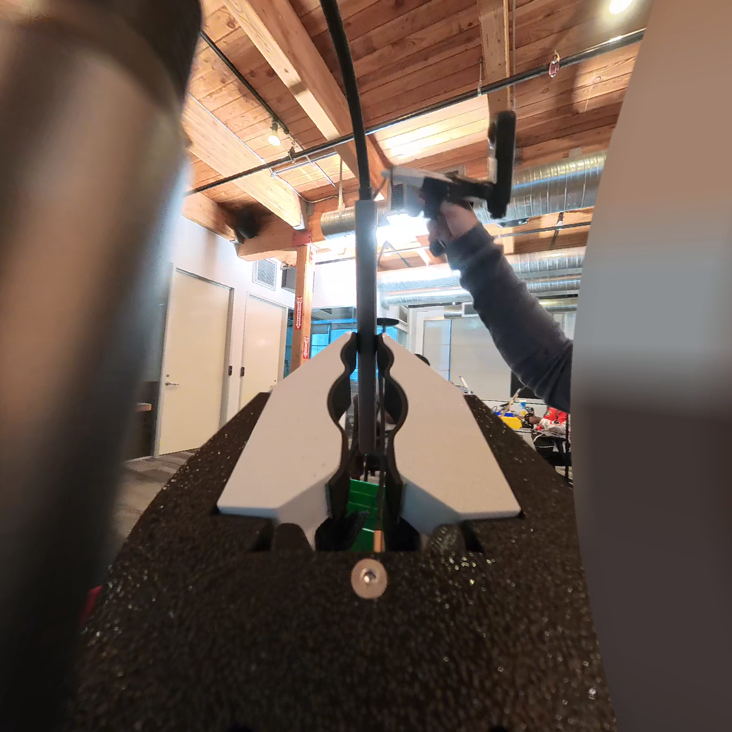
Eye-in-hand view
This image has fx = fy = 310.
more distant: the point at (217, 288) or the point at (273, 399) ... the point at (217, 288)
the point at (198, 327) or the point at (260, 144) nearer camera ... the point at (260, 144)
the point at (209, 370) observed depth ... 4.43 m
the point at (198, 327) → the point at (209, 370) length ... 0.62 m
